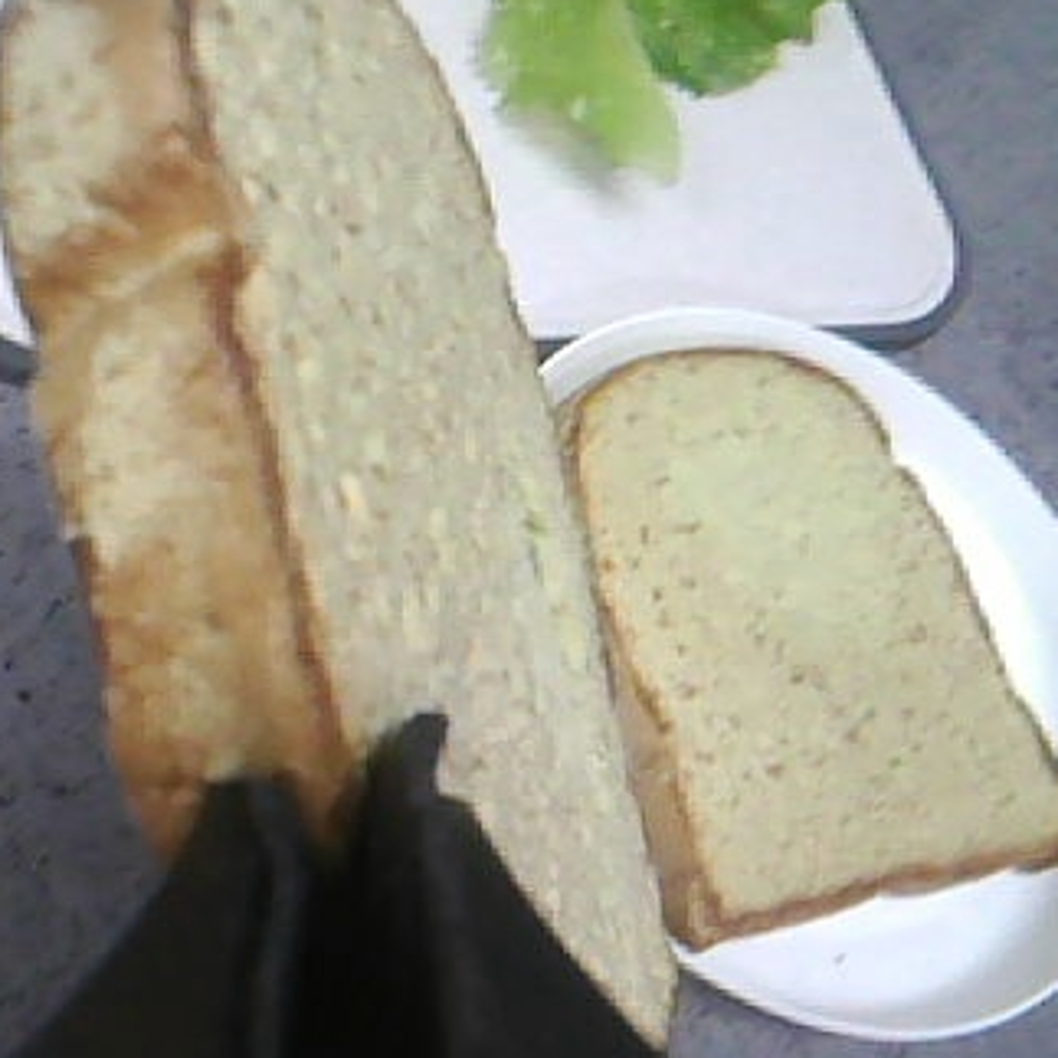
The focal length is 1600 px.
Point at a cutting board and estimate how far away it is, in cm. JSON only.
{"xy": [804, 211], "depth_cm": 46.4}
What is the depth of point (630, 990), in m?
0.187
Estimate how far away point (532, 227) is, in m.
0.425
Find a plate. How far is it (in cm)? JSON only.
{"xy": [958, 958], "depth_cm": 36.9}
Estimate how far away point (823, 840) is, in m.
0.352
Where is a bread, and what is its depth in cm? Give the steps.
Location: (833, 745)
Opposite edges: (757, 354), (881, 890)
Size in pixels = √((881 − 757)² + (890 − 354)²) = 550 px
Actual size ≈ 13.6 cm
Depth = focal length × actual size ÷ size in pixels = 1600 × 13.6 ÷ 550 = 39.6 cm
